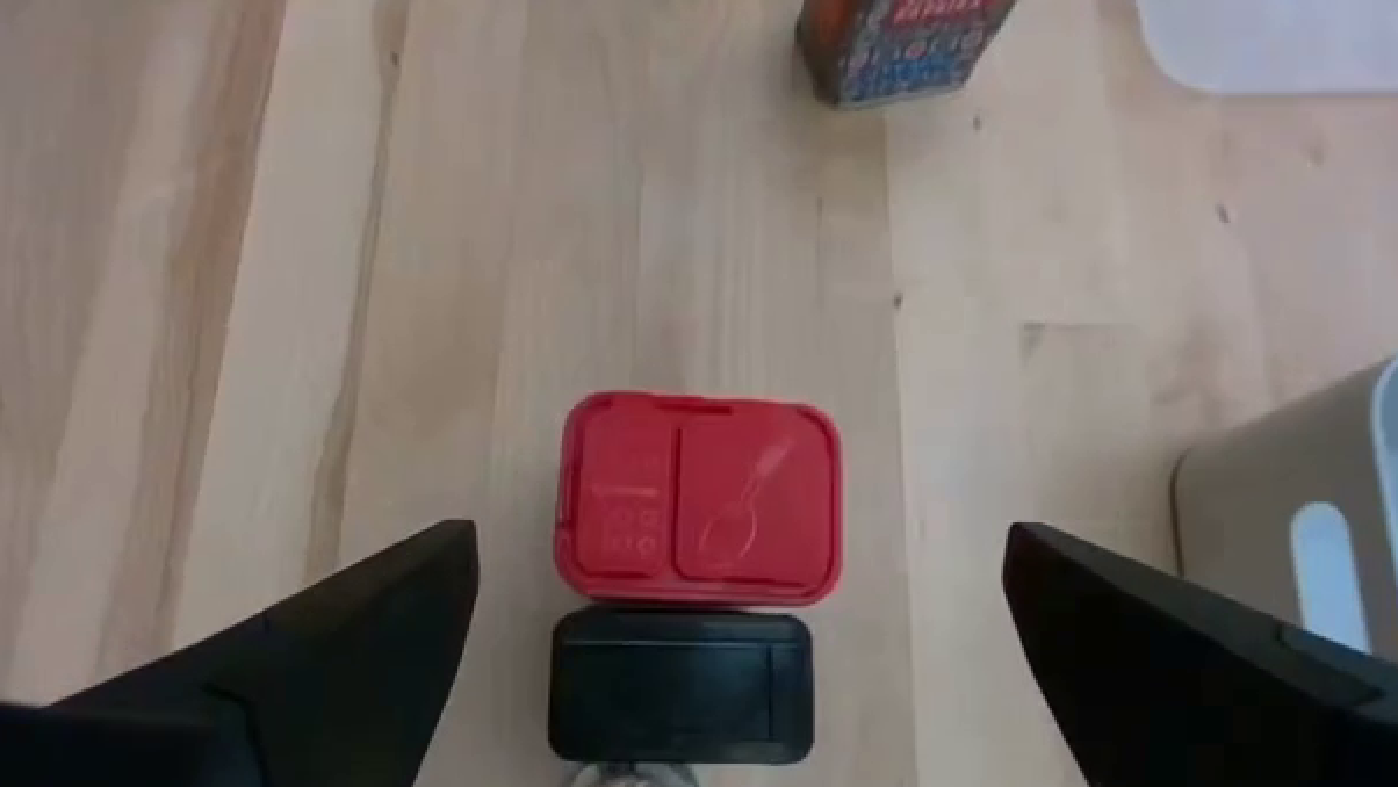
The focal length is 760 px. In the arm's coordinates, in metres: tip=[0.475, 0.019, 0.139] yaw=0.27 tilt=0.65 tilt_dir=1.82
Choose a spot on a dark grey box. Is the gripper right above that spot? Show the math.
Dark grey box: pixel (683, 683)
Going straight down, the gripper lands at: (715, 581)
Offset right in the image ≈ -0.007 m
Offset up in the image ≈ -0.022 m
Image right, in the arm's axes = (cos(yaw), sin(yaw)) = (cos(0.27), sin(0.27)) = (0.964, 0.267)
Image up, in the arm's axes = (-sin(yaw), cos(yaw)) = (-0.267, 0.964)
Move = offset right · image right + offset up · image up = -0.007 · (0.964, 0.267) + (-0.022) · (-0.267, 0.964) = (-0.001, -0.023) m
New position = tip + move = (0.475, 0.019) + (-0.001, -0.023) = (0.474, -0.004) m
Distance to move = √((-0.001)² + (-0.023)²) = 0.023 m
Lined up (within 0.02 m)? 0.023 ≥ 0.02, so no
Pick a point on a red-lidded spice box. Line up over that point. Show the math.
Red-lidded spice box: pixel (695, 493)
Going straight down, the gripper lands at: (715, 581)
Offset right in the image ≈ -0.005 m
Offset up in the image ≈ 0.020 m
Image right, in the arm's axes = (cos(yaw), sin(yaw)) = (cos(0.27), sin(0.27)) = (0.964, 0.267)
Image up, in the arm's axes = (-sin(yaw), cos(yaw)) = (-0.267, 0.964)
Move = offset right · image right + offset up · image up = -0.005 · (0.964, 0.267) + 0.020 · (-0.267, 0.964) = (-0.010, 0.018) m
New position = tip + move = (0.475, 0.019) + (-0.010, 0.018) = (0.465, 0.037) m
Distance to move = √((-0.010)² + 0.018²) = 0.021 m
Lined up before moving (within 0.02 m)? 0.021 ≥ 0.02, so no
